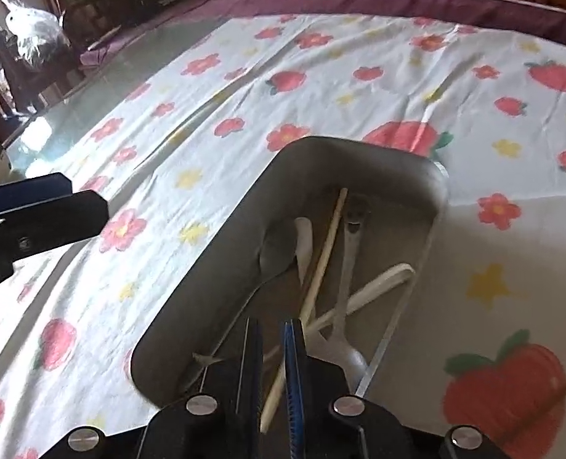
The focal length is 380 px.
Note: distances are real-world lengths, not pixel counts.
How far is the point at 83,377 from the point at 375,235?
0.809 feet

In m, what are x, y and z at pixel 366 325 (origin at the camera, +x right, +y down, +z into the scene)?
(0.052, 0.059, 0.226)

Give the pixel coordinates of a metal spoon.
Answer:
(277,254)

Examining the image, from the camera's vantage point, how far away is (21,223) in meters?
0.107

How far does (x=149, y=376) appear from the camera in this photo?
196mm

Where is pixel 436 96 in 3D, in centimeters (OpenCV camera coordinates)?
(16.0, -13.8, 35.6)

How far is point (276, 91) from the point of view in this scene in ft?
1.426

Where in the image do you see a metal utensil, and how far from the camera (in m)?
(350, 247), 0.265 m

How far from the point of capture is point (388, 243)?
0.258 meters

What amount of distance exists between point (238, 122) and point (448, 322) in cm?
30.5

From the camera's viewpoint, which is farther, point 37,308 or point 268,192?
point 37,308

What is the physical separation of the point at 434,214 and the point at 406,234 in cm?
2.5

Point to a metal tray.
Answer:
(200, 279)

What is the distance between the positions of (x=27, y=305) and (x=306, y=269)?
0.282 m

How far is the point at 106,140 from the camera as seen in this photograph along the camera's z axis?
478mm

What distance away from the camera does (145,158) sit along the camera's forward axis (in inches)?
16.31

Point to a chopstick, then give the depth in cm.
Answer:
(323, 260), 25.3 cm

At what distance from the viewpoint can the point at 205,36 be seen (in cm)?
65.2

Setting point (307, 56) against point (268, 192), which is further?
point (307, 56)

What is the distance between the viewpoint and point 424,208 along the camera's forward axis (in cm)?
25.7

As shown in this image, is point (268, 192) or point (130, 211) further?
point (130, 211)
